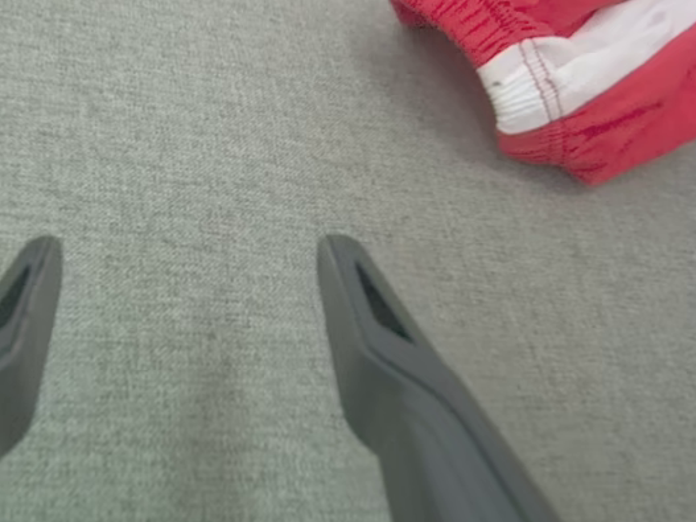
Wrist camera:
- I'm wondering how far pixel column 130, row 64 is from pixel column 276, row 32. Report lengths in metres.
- About 0.056 metres.
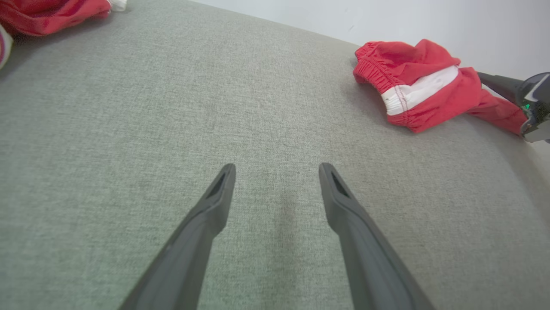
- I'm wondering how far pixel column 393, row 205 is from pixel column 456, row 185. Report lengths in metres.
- About 0.082 metres.
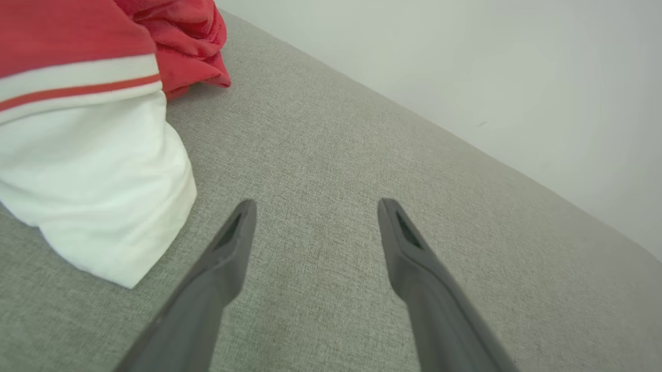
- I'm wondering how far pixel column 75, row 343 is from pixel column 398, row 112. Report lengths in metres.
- About 0.373 metres.
